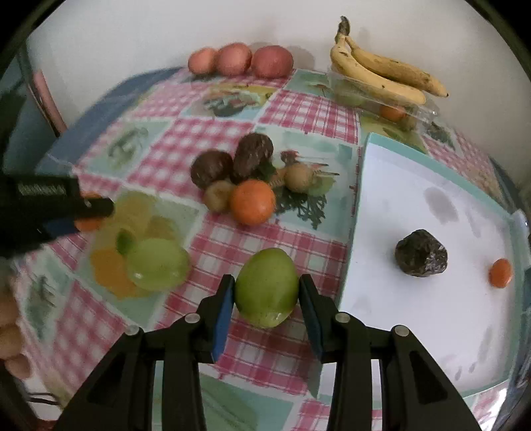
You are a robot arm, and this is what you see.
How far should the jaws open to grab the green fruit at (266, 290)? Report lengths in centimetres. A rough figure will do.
3 centimeters.
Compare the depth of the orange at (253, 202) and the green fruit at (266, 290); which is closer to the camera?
The green fruit.
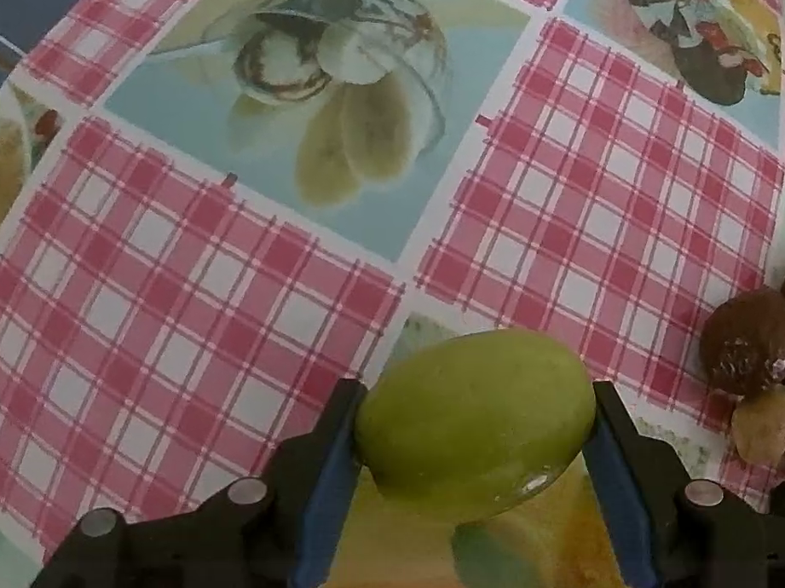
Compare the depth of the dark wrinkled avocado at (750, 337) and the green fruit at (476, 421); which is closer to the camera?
The green fruit.
